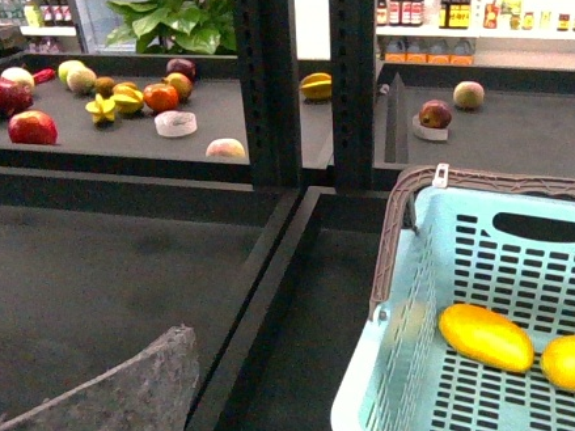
Would a 10 cm gap between the fingers be wide enough for the yellow fruit at column 482, row 334? Write 1 for yes and 0 for no.
1
Does the yellow fruit at column 482, row 334 need moving right or left to be centred horizontally in the frame?
left
